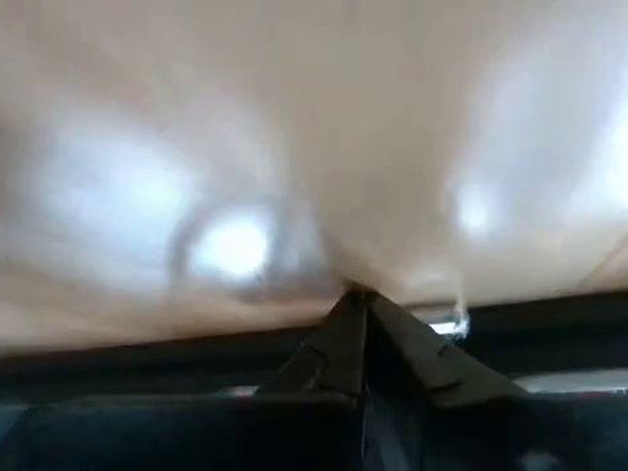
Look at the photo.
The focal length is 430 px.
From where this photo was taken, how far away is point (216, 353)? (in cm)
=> 14.3 cm
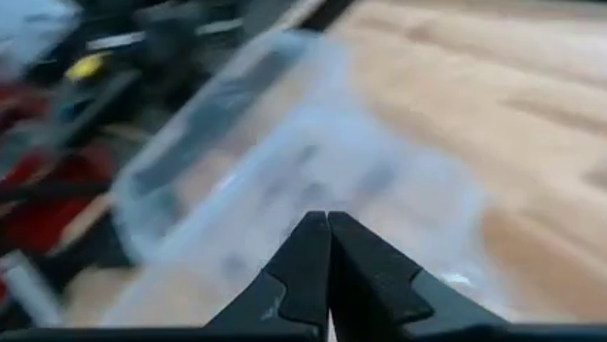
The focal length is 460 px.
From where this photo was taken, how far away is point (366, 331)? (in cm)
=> 7.4 cm
